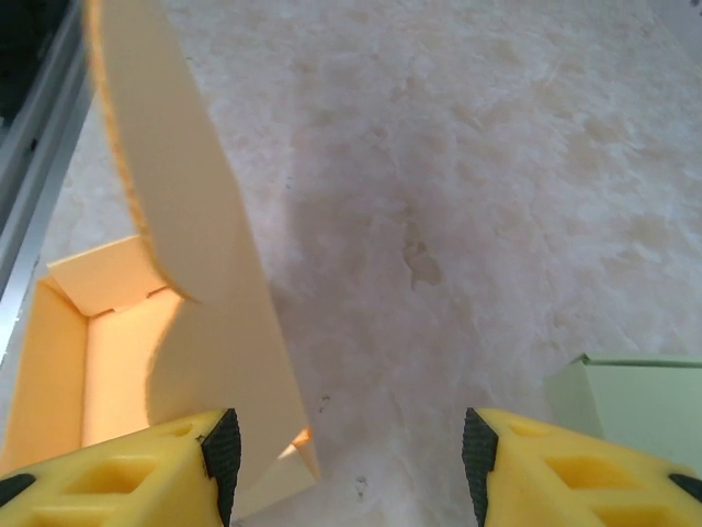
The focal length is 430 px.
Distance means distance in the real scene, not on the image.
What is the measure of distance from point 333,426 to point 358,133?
265mm

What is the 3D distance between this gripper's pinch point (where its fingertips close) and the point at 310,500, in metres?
0.18

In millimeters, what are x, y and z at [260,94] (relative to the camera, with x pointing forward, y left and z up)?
(417, 88, 168)

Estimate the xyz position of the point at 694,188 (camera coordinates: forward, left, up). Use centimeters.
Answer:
(42.2, -34.0, 7.9)

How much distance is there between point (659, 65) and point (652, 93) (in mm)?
70

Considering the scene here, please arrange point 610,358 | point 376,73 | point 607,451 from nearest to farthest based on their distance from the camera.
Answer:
point 607,451 < point 610,358 < point 376,73

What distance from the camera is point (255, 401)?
0.12 m

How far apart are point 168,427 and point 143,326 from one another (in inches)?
7.85

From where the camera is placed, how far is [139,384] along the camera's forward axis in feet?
0.78

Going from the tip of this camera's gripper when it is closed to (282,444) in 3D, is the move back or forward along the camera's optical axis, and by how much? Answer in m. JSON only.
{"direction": "forward", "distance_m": 0.058}

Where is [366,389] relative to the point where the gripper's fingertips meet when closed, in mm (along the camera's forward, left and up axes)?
(186, -10, -43)

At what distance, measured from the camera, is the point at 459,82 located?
0.47 meters

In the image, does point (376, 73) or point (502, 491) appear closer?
point (502, 491)

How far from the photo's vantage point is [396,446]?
26.3 centimetres

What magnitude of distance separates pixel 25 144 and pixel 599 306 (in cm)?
48.6

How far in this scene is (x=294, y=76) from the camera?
438 millimetres

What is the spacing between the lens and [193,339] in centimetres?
8.9

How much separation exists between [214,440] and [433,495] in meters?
0.21

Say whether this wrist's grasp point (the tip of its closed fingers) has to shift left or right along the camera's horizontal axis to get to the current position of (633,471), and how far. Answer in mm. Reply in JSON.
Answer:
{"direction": "right", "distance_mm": 42}

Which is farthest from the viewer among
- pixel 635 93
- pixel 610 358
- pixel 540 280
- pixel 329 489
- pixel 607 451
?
pixel 635 93

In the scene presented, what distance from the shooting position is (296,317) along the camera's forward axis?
0.30 metres

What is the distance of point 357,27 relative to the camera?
1.636ft

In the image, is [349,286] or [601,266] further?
[601,266]

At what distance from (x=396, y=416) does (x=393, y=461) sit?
2.7 cm

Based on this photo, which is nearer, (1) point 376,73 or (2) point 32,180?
(2) point 32,180

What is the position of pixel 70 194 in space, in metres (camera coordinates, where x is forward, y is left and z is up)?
(0.329, 0.216, 0.056)

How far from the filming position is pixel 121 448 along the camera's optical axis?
0.236 feet
